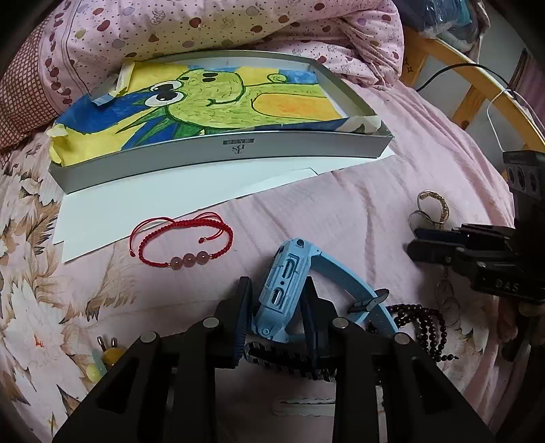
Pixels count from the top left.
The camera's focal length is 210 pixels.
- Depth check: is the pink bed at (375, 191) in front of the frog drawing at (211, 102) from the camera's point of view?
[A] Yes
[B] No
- A
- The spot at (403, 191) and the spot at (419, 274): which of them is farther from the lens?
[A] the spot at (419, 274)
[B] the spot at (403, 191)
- B
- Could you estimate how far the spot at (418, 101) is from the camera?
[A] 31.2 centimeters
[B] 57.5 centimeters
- A
